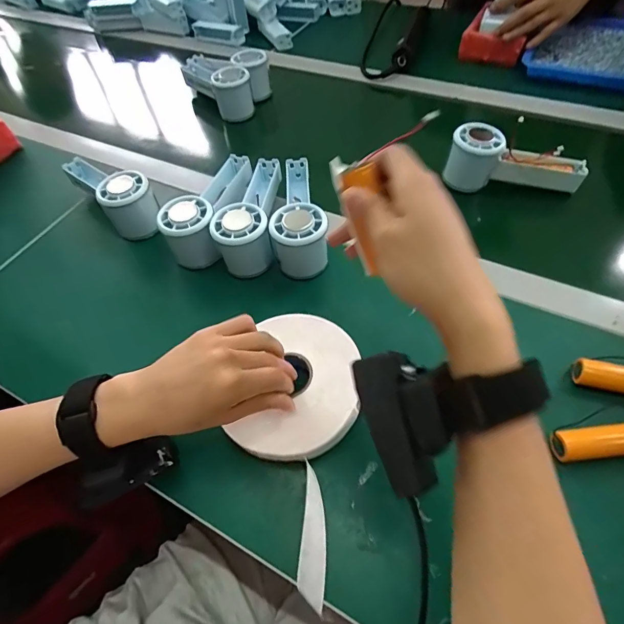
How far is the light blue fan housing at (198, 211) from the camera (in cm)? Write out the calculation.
Opposite edges: (158, 230), (250, 161)
Physical size ≈ 13.0 cm
Size in pixels = √((250 − 158)² + (230 − 161)²) = 115 px
Focal length ≈ 400 px
Depth = focal length × physical size ÷ size in pixels = 400 × 13.0 ÷ 115 = 45.2 cm
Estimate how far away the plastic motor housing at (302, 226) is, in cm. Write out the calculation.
Opposite edges: (298, 159), (298, 279)
Physical size ≈ 13.4 cm
Size in pixels = 279 − 159 = 120 px
Depth = focal length × physical size ÷ size in pixels = 400 × 13.4 ÷ 120 = 44.7 cm
